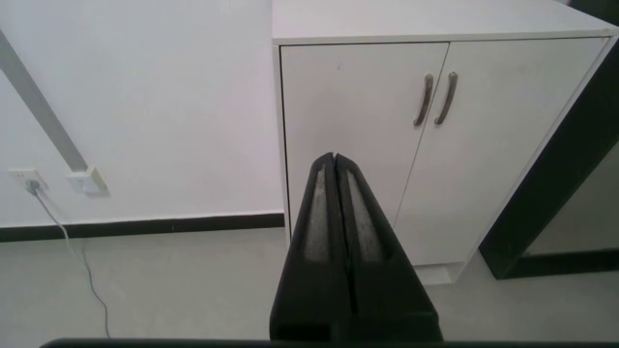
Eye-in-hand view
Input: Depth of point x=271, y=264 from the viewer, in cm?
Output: 111.5 centimeters
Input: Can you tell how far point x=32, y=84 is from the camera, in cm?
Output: 76.9 centimeters
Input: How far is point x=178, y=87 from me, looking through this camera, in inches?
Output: 31.9 inches
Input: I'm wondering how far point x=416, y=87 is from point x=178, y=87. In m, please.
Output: 0.589 meters
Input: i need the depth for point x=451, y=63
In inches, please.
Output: 20.0 inches
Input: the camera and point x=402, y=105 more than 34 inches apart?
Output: No
